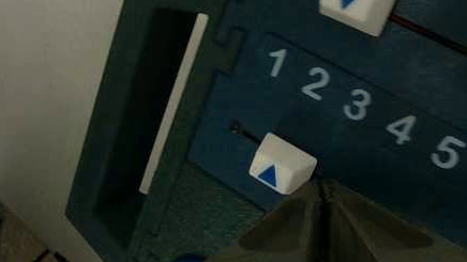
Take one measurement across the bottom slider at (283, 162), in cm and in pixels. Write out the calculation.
Physical span ~ 1.5 cm
Endpoints: (269, 187), (293, 145)
Span in pixels = sqrt((293 - 269)**2 + (187 - 145)**2) = 48 px
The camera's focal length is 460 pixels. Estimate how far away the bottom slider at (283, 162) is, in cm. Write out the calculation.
Distance = focal length * physical span / span in pixels = 460 * 1.5 / 48 = 14.4 cm
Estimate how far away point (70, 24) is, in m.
0.300
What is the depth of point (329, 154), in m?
0.148
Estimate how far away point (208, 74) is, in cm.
16.1
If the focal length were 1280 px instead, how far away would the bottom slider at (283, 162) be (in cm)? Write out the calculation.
Distance = focal length * physical span / span in pixels = 1280 * 1.5 / 48 = 40.0 cm
